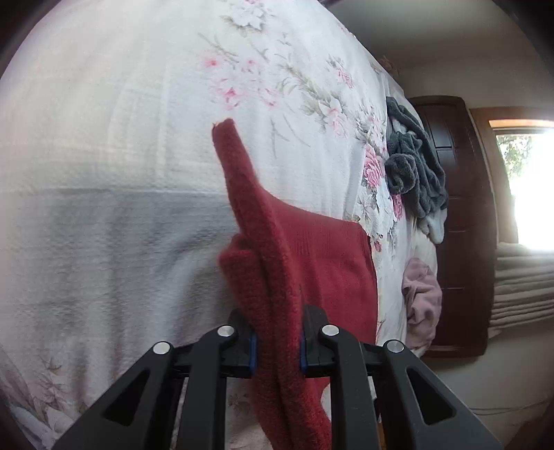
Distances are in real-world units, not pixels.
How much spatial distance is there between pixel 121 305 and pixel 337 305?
306mm

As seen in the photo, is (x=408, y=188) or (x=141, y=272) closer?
(x=141, y=272)

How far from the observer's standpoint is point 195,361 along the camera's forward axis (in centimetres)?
6.0

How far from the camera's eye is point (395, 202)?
62.3cm

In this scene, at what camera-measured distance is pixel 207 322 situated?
0.651ft

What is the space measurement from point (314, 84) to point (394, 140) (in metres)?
0.439

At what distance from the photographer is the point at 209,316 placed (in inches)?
7.94

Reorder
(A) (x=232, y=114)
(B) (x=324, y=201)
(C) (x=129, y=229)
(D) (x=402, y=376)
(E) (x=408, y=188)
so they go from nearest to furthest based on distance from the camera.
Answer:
(D) (x=402, y=376) < (C) (x=129, y=229) < (A) (x=232, y=114) < (B) (x=324, y=201) < (E) (x=408, y=188)

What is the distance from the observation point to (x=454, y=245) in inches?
35.86

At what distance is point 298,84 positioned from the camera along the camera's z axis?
1.134ft

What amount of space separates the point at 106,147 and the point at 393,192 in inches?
27.75

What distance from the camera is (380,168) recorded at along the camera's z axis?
21.84 inches

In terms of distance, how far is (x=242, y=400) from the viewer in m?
0.212

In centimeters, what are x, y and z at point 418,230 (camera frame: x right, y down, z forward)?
(62.5, -2.0, 79.6)

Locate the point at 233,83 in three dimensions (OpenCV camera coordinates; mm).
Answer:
(-63, -219, 246)

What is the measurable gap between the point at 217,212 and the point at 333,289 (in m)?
0.217
